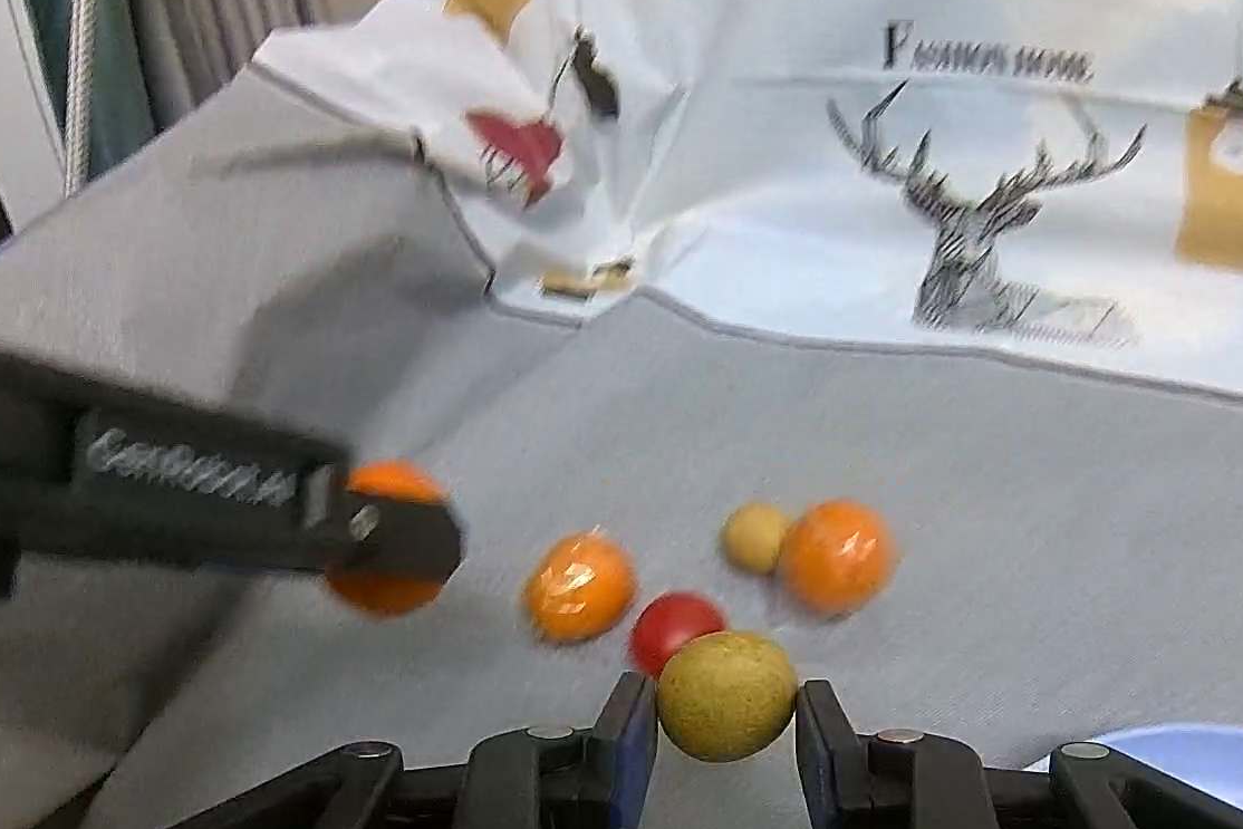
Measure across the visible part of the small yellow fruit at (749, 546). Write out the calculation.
Actual size ≈ 2.6 cm
Edges: (742, 571), (762, 503)
Apparent size = √((762 - 742)² + (571 - 503)²) = 71 px
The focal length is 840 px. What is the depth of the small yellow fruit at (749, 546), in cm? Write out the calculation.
Distance from the camera = focal length × actual size / apparent size = 840 × 2.6 / 71 = 30.8 cm
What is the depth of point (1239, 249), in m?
0.402
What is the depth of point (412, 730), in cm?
27.1
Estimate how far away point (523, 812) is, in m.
0.081
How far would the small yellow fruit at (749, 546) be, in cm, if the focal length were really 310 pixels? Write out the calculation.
Distance from the camera = focal length × actual size / apparent size = 310 × 2.6 / 71 = 11.4 cm
